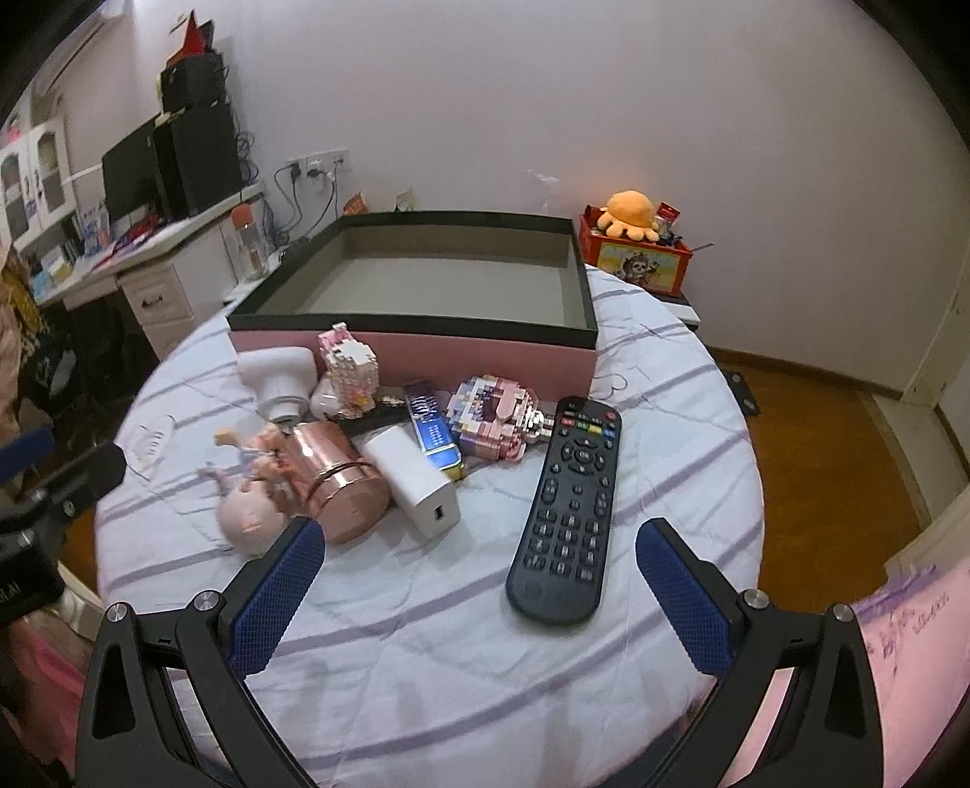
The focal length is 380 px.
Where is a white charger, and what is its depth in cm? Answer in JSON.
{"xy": [419, 485], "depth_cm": 17.0}
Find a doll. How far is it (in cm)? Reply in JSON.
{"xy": [249, 510], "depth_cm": 15.7}
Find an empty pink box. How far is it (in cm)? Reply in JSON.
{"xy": [485, 358], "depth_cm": 23.9}
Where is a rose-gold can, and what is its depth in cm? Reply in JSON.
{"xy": [340, 479], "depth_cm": 17.0}
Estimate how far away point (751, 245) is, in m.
1.013
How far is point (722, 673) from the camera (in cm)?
5.3
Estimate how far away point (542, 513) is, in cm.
18.2
